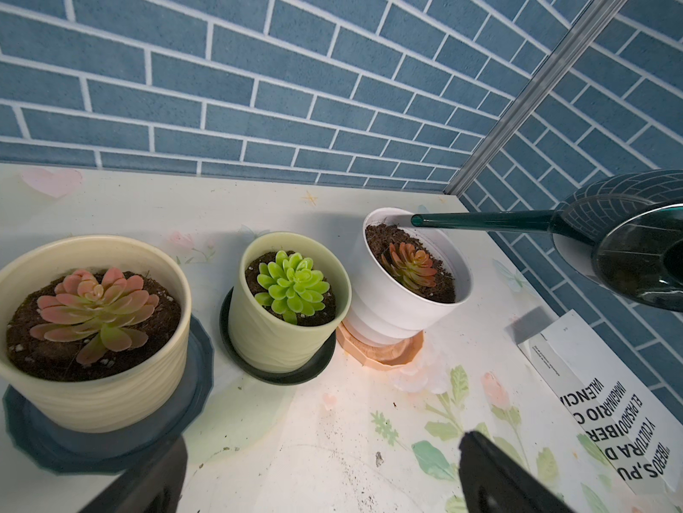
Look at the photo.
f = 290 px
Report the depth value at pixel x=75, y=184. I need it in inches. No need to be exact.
12 in.

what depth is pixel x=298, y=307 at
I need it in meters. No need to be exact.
0.23 m.

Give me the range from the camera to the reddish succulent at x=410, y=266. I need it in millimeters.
295 mm.

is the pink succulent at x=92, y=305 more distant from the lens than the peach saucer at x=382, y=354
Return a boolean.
False

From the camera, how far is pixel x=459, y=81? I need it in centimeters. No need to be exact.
53 cm.

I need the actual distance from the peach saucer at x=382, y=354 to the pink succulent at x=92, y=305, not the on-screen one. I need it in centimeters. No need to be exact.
28 cm.

